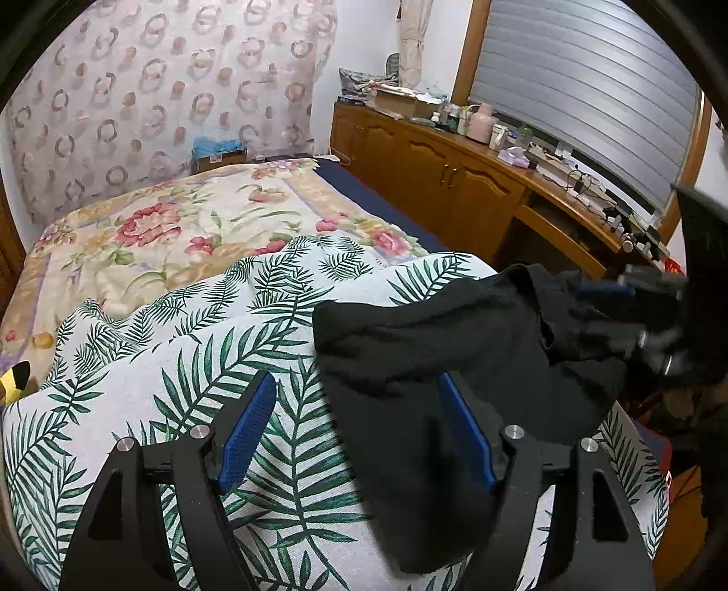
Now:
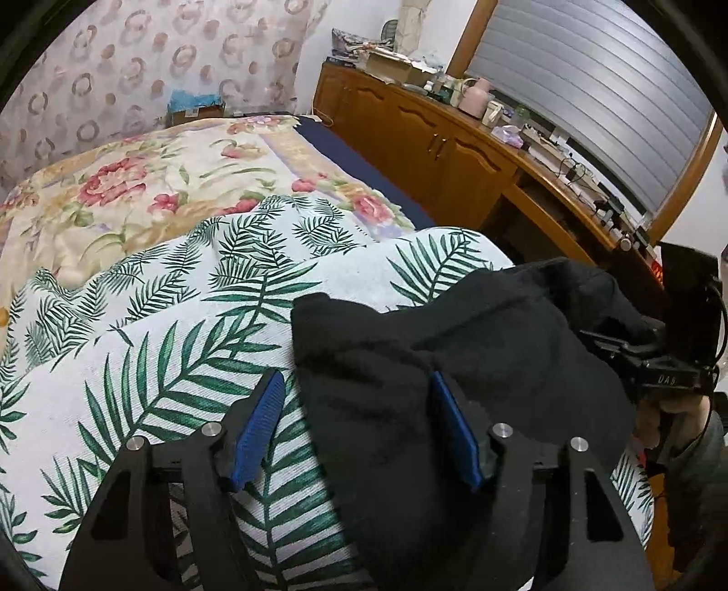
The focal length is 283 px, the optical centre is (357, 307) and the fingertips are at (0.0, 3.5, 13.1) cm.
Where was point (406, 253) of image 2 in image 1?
[403, 276]
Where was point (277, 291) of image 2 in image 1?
[305, 306]
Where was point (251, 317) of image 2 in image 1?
[287, 323]
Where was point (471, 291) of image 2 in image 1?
[450, 294]
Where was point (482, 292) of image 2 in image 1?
[459, 294]
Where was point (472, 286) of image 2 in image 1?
[452, 290]
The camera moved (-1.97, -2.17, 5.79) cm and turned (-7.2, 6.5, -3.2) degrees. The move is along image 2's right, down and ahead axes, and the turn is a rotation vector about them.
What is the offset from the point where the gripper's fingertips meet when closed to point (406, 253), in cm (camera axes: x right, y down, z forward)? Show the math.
In image 1: (403, 276)
Lens distortion: small
Corrected for the turn = (403, 276) rotated by (7.2, -6.5, 3.2) degrees = (374, 242)
Disparity in x = 374 - 406 = -32 px
Pixels from centre = 374 - 357 = 17 px
Depth = (focal length * move right - pixels from centre * move ahead) / disparity = (283 * (-1.97) - 17 * 5.79) / (-32) = (-557.51 - 98.43) / (-32) = -655.94 / (-32) = 20.5 cm
Right of the camera = (x - centre x) * depth / focal length = (406 - 357) * 20.5 / 283 = 3.5 cm
Down from the camera = (y - centre y) * depth / focal length = (253 - 307) * 20.5 / 283 = -3.9 cm
Offset = (right, down, depth) - fingertips = (3.5, -3.9, 20.5) - (0.0, 3.5, 13.1) = (3.5, -7.4, 7.4) cm
Would closing now pinch that exact spot? no
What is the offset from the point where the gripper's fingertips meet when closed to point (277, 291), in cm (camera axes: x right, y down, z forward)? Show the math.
In image 1: (305, 306)
Lens distortion: small
Corrected for the turn = (305, 306) rotated by (7.2, -6.5, 3.2) degrees = (271, 266)
Disparity in y = 266 - 291 = -25 px
Pixels from centre = 266 - 307 = -41 px
Depth = (focal length * move down - pixels from centre * move ahead) / disparity = (283 * (-2.17) - (-41) * 5.79) / (-25) = (-614.11 - (-237.39)) / (-25) = -376.72 / (-25) = 15.1 cm
Right of the camera = (x - centre x) * depth / focal length = (277 - 357) * 15.1 / 283 = -4.3 cm
Down from the camera = (y - centre y) * depth / focal length = (291 - 307) * 15.1 / 283 = -0.9 cm
Offset = (right, down, depth) - fingertips = (-4.3, -0.9, 15.1) - (0.0, 3.5, 13.1) = (-4.3, -4.4, 2.0) cm
Would closing now pinch that exact spot? no
